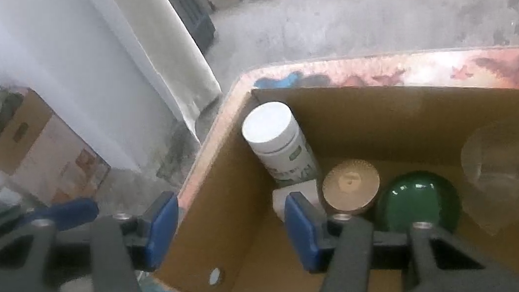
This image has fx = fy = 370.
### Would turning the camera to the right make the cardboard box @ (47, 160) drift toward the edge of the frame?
yes

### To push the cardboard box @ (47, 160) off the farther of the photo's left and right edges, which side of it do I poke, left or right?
left

